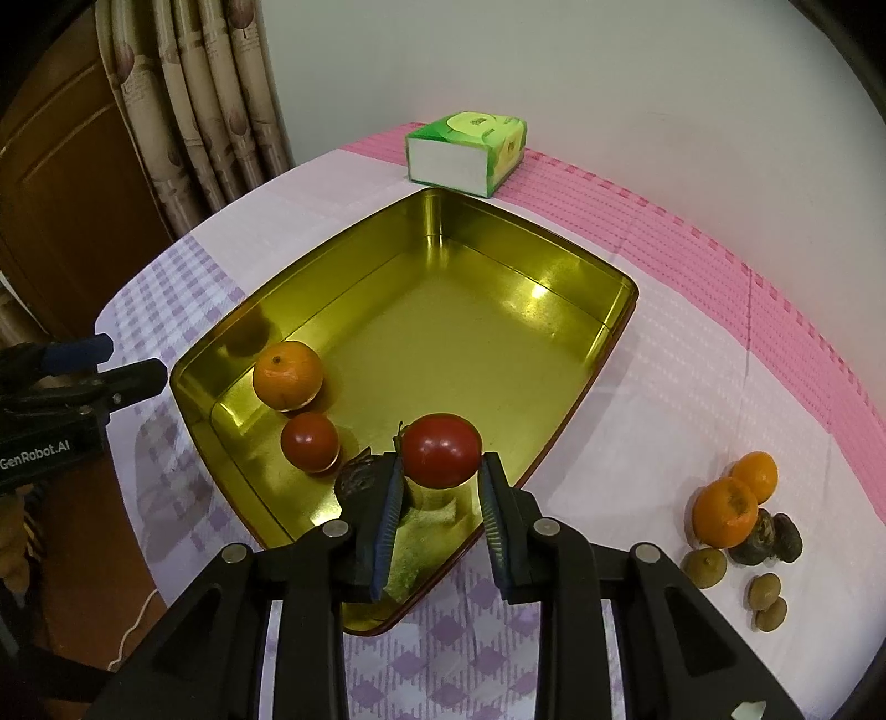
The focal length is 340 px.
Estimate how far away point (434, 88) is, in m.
0.407
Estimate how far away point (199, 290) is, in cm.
25.8
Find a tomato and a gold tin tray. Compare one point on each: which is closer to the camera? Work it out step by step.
Tomato: pixel (441, 448), depth ≈ 11.0 cm
Gold tin tray: pixel (444, 303), depth ≈ 23.6 cm
Comparison: 11.0 < 23.6
Closer: tomato
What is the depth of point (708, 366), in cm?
20.9
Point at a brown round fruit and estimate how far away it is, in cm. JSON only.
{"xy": [287, 376], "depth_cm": 17.1}
